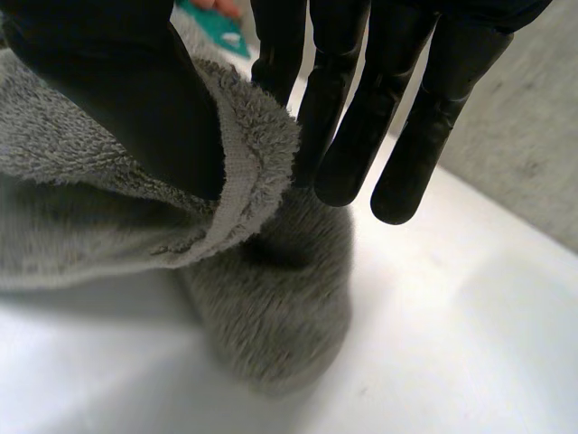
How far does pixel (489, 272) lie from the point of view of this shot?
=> About 33.3 centimetres.
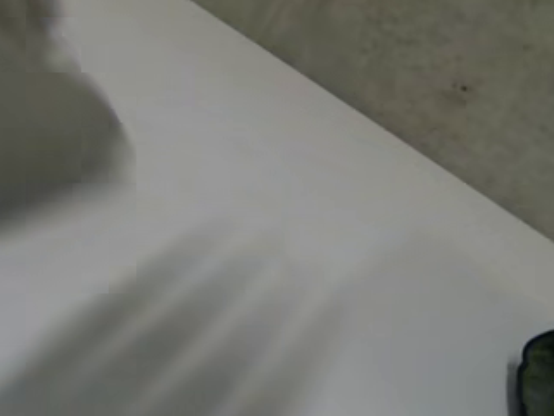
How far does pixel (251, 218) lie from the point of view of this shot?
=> About 40.6 centimetres.
